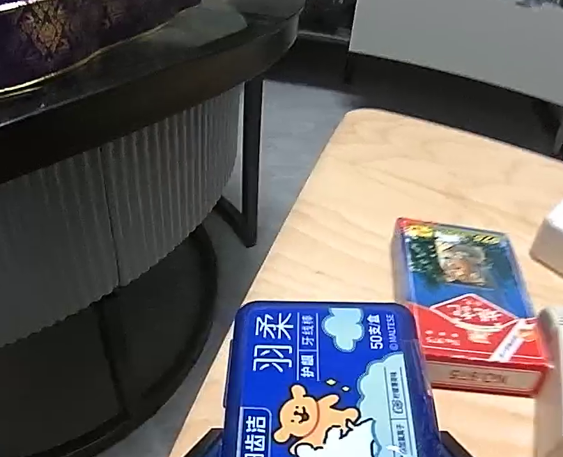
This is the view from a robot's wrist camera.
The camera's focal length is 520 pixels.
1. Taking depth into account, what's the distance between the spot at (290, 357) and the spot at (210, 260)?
65.6cm
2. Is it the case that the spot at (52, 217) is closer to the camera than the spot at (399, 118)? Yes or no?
yes
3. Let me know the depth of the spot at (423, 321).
19.8cm
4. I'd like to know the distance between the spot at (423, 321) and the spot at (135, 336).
45.9cm
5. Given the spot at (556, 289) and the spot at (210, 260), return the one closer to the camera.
the spot at (556, 289)
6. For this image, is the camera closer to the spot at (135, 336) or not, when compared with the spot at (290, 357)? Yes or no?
no
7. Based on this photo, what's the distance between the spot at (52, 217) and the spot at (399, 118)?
27.2cm
